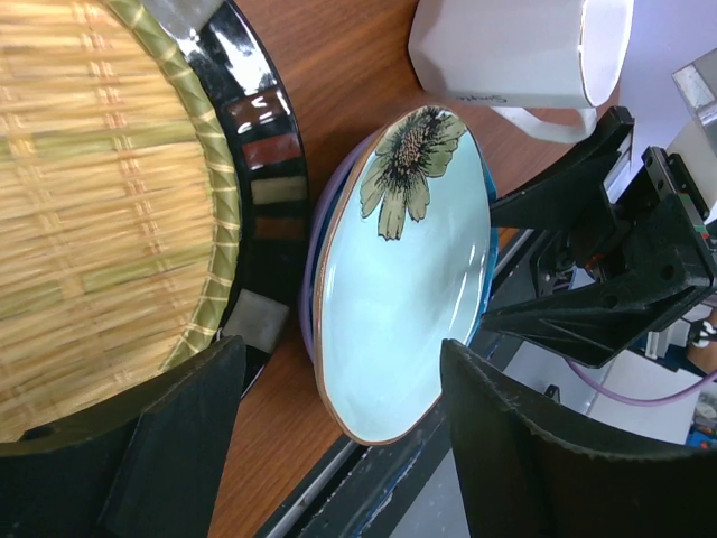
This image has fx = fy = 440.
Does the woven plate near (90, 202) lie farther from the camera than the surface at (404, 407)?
no

